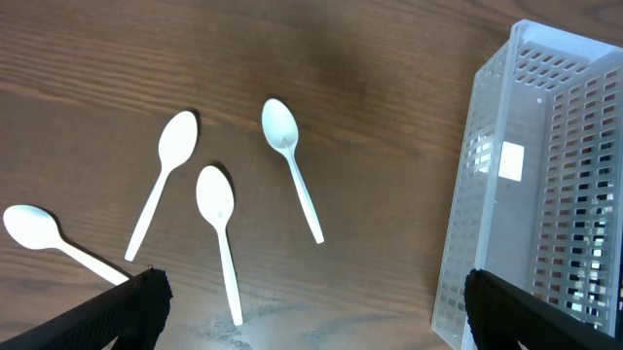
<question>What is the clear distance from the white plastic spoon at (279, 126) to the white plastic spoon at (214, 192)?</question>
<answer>about 5.9 centimetres</answer>
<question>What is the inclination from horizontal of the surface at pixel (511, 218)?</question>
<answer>about 1°</answer>
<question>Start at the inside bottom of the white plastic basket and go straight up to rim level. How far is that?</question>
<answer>about 8.8 centimetres</answer>
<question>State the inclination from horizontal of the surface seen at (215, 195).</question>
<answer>about 6°</answer>
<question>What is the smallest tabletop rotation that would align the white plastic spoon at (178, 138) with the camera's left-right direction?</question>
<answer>about 66°</answer>
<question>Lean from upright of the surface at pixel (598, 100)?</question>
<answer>about 3°</answer>
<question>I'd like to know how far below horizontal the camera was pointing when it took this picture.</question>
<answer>about 80°</answer>
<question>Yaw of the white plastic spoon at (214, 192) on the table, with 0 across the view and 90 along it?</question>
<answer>about 84°</answer>
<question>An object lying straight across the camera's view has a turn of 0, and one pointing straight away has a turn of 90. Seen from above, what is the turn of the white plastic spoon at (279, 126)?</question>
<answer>about 64°</answer>
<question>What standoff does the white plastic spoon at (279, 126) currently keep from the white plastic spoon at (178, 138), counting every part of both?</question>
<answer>about 7.0 centimetres</answer>
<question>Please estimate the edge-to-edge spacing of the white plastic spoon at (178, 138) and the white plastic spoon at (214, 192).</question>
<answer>about 2.1 centimetres</answer>
